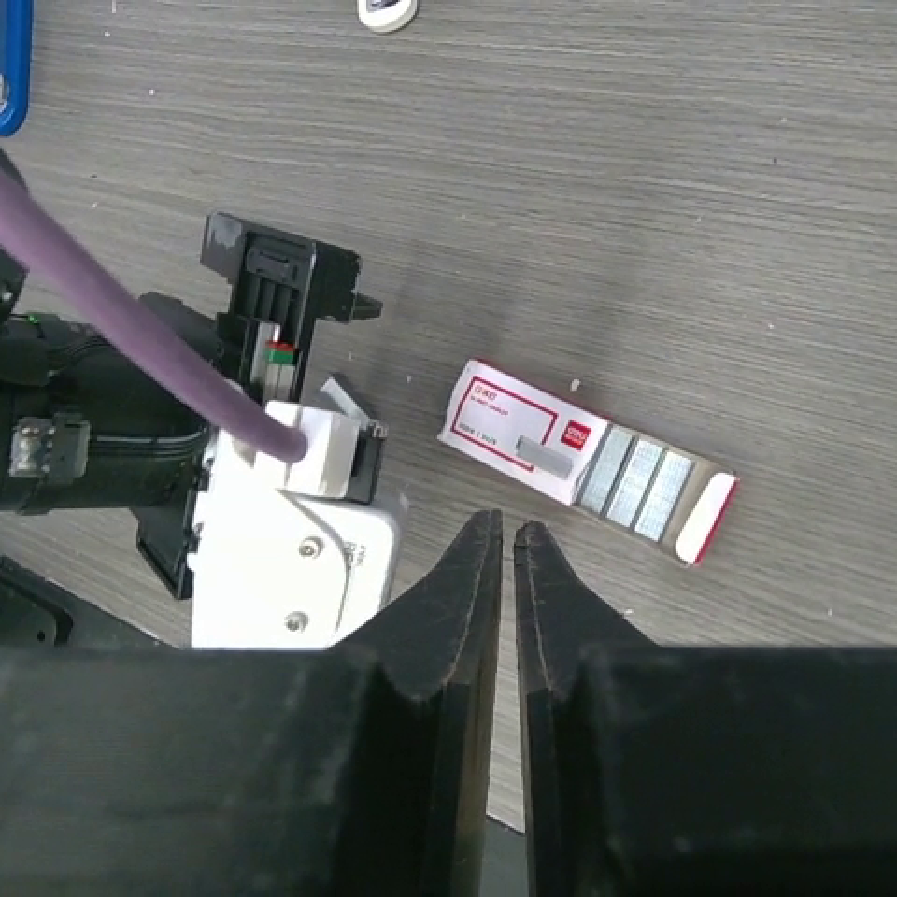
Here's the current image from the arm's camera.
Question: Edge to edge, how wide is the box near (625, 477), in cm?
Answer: 3.8

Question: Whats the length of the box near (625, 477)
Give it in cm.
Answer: 12.3

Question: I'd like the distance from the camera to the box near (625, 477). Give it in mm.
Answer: 294

